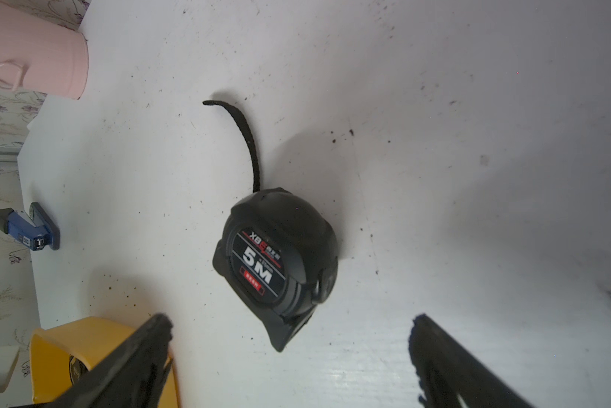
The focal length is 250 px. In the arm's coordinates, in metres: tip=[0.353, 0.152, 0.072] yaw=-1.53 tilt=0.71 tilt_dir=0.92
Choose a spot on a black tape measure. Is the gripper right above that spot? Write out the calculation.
Black tape measure: at (276, 249)
Spot straight below the gripper: (327, 290)
Gap right in the image ≈ -0.021 m
Gap up in the image ≈ 0.019 m
Image right, in the arm's axes = (cos(yaw), sin(yaw)) = (cos(-1.53), sin(-1.53)) = (0.041, -0.999)
Image up, in the arm's axes = (-sin(yaw), cos(yaw)) = (0.999, 0.041)
Move = gap right × image right + gap up × image up = -0.021 × (0.041, -0.999) + 0.019 × (0.999, 0.041) = (0.018, 0.022) m
New position = tip + move = (0.353, 0.152) + (0.018, 0.022) = (0.371, 0.174) m
Length of the move = √(0.018² + 0.022²) = 0.028 m
Lined up (within 0.02 m)? 0.028 ≥ 0.02, so no
